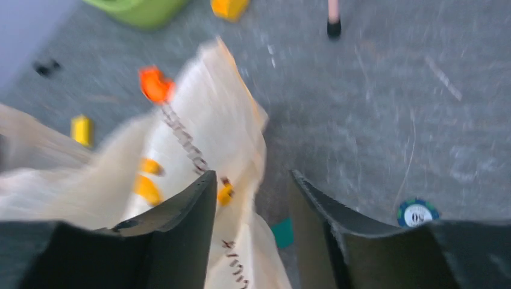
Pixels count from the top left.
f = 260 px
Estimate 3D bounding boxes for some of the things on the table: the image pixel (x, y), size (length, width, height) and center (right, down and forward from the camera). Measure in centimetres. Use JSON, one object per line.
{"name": "black plastic part", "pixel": [334, 29], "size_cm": [1.6, 1.4, 2.2], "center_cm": [11.2, -16.1, 36.9]}
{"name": "orange plastic object", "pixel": [158, 89], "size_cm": [10.0, 4.6, 1.8], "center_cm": [-16.7, -10.0, 42.5]}

